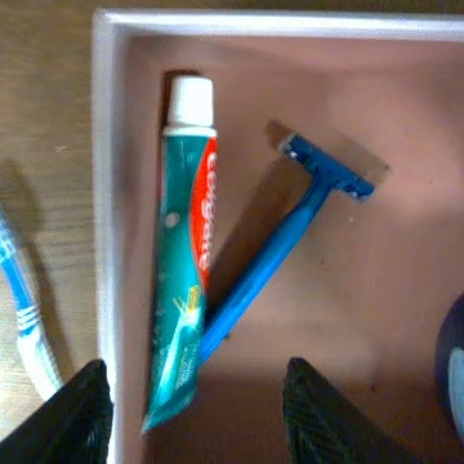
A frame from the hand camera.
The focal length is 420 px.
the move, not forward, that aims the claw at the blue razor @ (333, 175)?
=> right by 5.8 centimeters, up by 1.5 centimeters
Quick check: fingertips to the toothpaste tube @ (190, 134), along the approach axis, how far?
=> 9.9 centimeters
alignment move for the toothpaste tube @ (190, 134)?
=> left by 0.4 centimeters, up by 3.3 centimeters
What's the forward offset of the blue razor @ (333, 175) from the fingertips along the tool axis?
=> 10.3 centimeters
